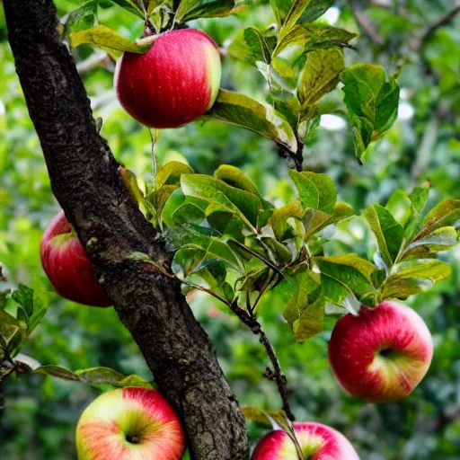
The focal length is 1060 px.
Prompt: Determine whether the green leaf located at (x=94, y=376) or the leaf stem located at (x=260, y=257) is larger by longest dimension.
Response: the green leaf

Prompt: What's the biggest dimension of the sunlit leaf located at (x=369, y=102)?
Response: about 7.0 cm

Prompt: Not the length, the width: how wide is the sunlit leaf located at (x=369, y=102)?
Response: about 3.9 cm

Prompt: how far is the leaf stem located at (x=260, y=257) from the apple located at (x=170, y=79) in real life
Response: about 14.3 cm

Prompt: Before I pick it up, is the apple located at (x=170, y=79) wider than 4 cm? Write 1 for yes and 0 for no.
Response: 1

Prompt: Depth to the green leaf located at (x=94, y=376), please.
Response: about 82.8 cm

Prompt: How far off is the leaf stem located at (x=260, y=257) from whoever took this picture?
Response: about 75.5 cm

